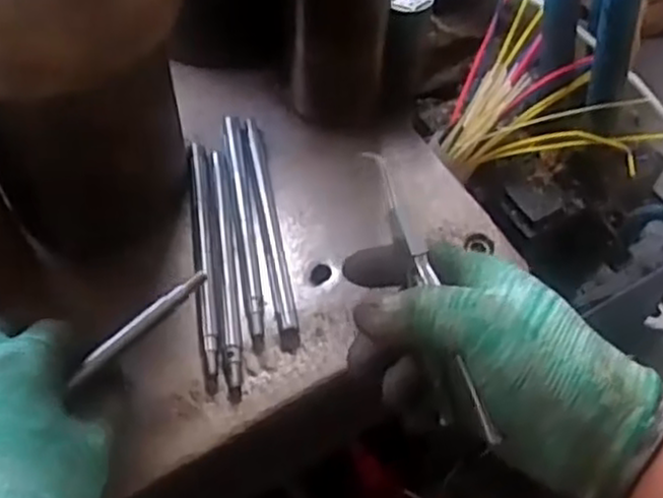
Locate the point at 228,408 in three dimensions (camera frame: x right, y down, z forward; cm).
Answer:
(-5.6, 8.7, 42.5)

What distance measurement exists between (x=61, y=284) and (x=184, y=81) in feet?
0.56

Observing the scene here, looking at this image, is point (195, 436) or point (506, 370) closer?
point (506, 370)

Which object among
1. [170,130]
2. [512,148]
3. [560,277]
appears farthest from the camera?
[560,277]

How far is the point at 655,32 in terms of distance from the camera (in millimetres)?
1277

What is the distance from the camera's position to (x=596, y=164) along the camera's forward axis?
625 millimetres

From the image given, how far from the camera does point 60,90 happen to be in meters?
0.35

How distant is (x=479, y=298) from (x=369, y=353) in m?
0.07

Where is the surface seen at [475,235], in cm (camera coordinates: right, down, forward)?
(9.3, -0.9, 49.3)

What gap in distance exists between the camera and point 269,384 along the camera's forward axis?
0.43 meters

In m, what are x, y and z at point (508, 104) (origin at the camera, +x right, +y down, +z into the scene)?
(0.142, -0.116, 0.612)

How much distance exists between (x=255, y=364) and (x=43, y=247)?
149 mm

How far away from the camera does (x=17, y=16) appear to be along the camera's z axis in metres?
0.30

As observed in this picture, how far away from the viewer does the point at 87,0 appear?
31.2 centimetres

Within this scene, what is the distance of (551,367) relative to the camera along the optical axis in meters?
0.30

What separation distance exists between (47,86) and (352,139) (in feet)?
0.80

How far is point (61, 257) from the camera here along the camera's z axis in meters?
0.47

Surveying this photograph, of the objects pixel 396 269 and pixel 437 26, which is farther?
pixel 437 26

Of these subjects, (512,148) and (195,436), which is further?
(512,148)

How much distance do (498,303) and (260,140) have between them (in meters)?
0.26

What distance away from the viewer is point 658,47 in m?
1.24

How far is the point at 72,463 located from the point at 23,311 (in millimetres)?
145

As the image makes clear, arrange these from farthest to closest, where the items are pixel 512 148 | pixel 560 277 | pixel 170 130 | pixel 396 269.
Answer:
pixel 560 277 > pixel 512 148 > pixel 170 130 > pixel 396 269
